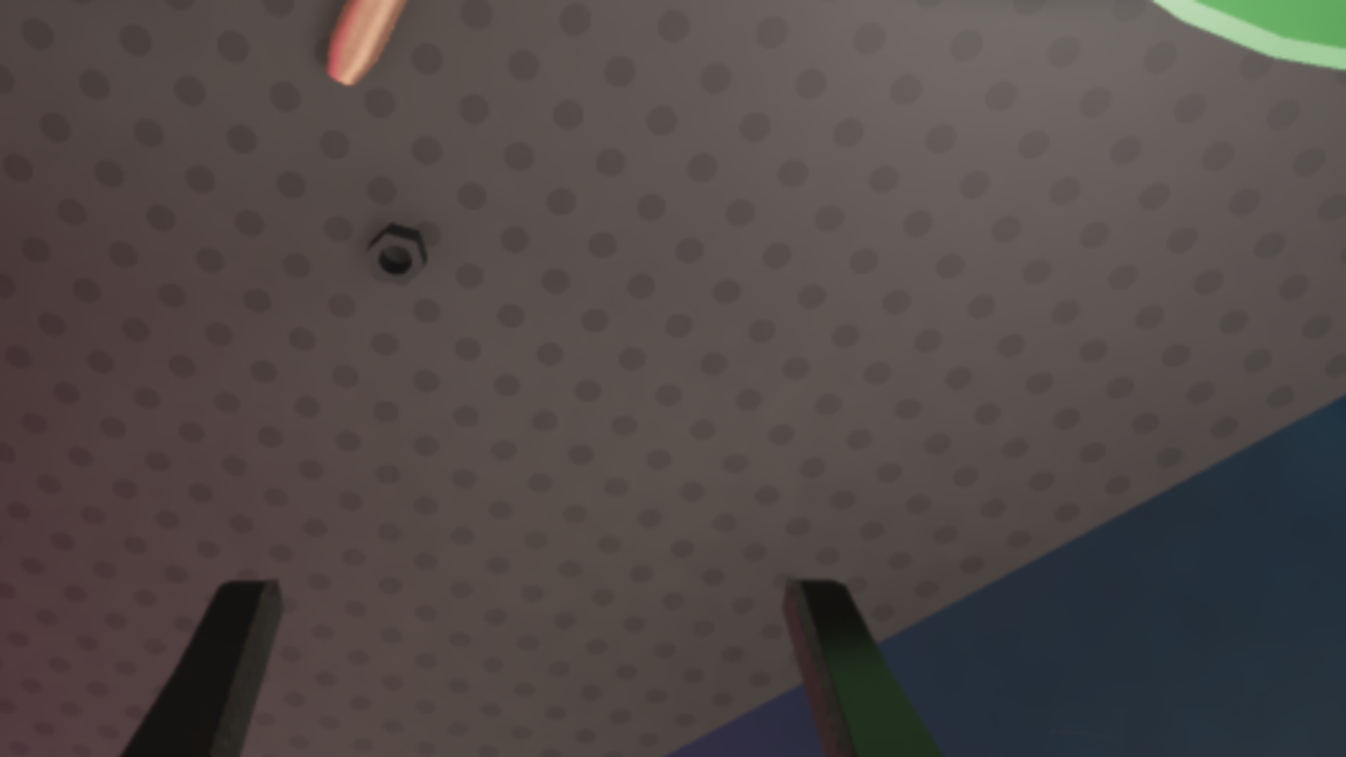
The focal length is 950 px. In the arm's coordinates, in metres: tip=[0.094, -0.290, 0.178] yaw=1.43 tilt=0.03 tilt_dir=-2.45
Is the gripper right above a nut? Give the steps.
Nut: pixel (390, 267)
Going straight down, the gripper lands at: (545, 221)
Offset right in the picture: about -0.039 m
Offset up in the picture: about -0.012 m
Picture right, in the arm's axes = (cos(yaw), sin(yaw)) = (cos(1.43), sin(1.43)) = (0.140, 0.990)
Picture up, in the arm's axes = (-sin(yaw), cos(yaw)) = (-0.990, 0.140)
Move = offset right * picture right + offset up * picture up = -0.039 * (0.140, 0.990) + (-0.012) * (-0.990, 0.140) = (0.006, -0.040) m
Target = tip + move = (0.094, -0.290) + (0.006, -0.040) = (0.100, -0.330) m
Distance to move = sqrt(0.006^2 + (-0.040)^2) = 0.040 m
Lined up (within 0.02 m)? 0.040 >= 0.02, so no
